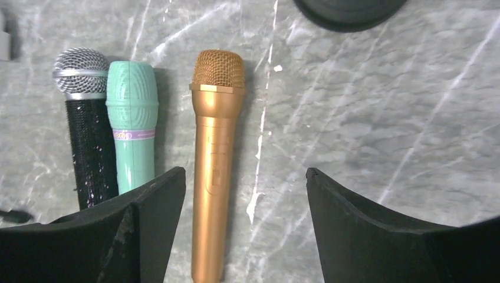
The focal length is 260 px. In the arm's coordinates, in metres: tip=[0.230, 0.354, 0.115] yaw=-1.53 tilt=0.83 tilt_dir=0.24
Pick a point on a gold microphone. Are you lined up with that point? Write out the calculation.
Gold microphone: at (217, 85)
Going straight down, the gripper lands at: (271, 153)
Gap right in the image ≈ -0.036 m
Gap up in the image ≈ 0.060 m
Image right, in the arm's axes = (cos(yaw), sin(yaw)) = (cos(-1.53), sin(-1.53)) = (0.041, -0.999)
Image up, in the arm's axes = (-sin(yaw), cos(yaw)) = (0.999, 0.041)
Move = gap right × image right + gap up × image up = -0.036 × (0.041, -0.999) + 0.060 × (0.999, 0.041) = (0.058, 0.038) m
New position = tip + move = (0.230, 0.354) + (0.058, 0.038) = (0.288, 0.392) m
Distance to move = √(0.058² + 0.038²) = 0.069 m
Lined up (within 0.02 m)? 0.069 ≥ 0.02, so no
